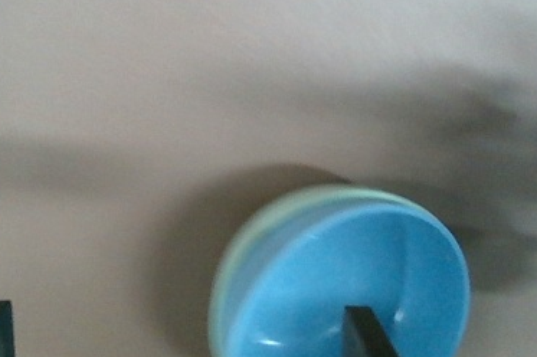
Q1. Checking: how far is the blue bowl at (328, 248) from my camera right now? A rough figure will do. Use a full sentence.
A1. From the lens, the blue bowl is about 0.31 metres away.

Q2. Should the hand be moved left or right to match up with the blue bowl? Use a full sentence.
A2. In this image, the blue bowl sits on the gripper's right.

